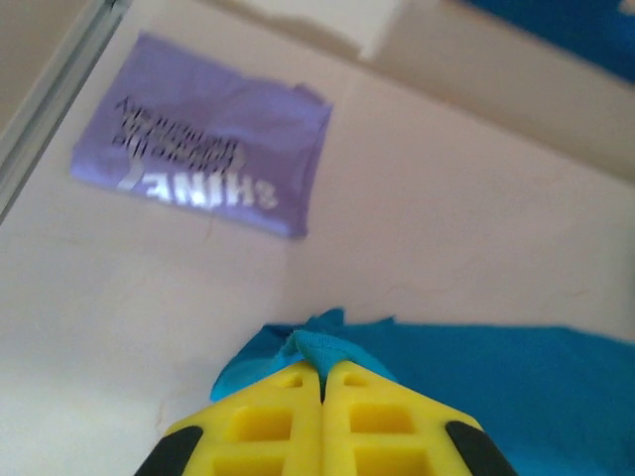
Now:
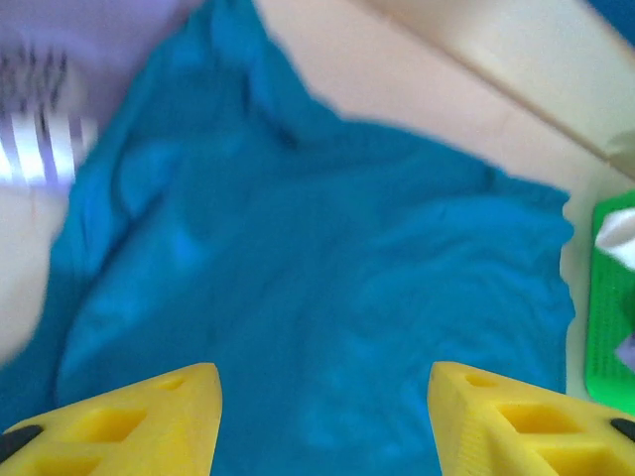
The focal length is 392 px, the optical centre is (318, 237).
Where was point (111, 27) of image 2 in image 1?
[259, 124]
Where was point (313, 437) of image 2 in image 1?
hidden
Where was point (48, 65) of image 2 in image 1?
[226, 147]
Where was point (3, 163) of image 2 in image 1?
[201, 199]
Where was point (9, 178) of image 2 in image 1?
[203, 208]
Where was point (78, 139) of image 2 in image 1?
[240, 185]
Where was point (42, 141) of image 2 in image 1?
[222, 186]
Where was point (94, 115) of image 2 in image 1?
[248, 173]
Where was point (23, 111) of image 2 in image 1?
[214, 171]
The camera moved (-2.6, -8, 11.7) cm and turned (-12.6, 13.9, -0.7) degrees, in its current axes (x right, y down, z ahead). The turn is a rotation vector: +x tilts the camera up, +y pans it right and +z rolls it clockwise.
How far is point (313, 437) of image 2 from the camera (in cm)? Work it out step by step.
Same point in image 1: hidden, so can't triangulate
Depth by eye ≈ 31.7 cm
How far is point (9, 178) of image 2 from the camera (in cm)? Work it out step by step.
Same point in image 1: (203, 208)
Lens distortion: small
With the camera's turn undone = (203, 208) rotated by (12.6, -13.9, 0.7) degrees = (82, 107)
Shift in x = 82 − 9 = 73 px
Pixels from centre = 82 − 318 = -236 px
Depth = (focal length × move right − pixels from centre × move ahead) / shift = (392 × (-2.6) − (-236) × 11.7) / 73 = (-1019.2 − (-2761.2)) / 73 = 1742 / 73 = 23.9 cm
